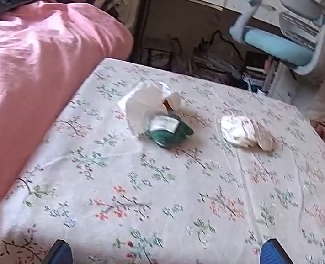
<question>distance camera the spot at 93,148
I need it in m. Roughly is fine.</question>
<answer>~0.33 m</answer>
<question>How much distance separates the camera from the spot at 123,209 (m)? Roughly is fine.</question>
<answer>~0.26 m</answer>
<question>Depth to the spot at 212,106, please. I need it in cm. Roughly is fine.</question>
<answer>~55 cm</answer>
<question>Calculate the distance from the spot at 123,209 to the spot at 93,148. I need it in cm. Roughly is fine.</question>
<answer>~10 cm</answer>
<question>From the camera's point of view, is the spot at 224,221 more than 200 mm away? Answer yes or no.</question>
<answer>yes</answer>
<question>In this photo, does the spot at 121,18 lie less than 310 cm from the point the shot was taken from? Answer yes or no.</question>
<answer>yes</answer>
